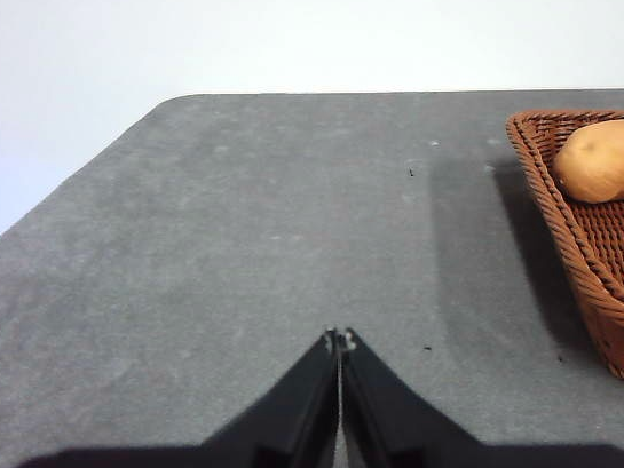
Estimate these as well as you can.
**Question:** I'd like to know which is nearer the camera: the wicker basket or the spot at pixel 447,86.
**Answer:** wicker basket

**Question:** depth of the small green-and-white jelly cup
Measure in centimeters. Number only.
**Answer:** No small green-and-white jelly cup in view

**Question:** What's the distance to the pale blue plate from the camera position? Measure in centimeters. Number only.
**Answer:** Not found

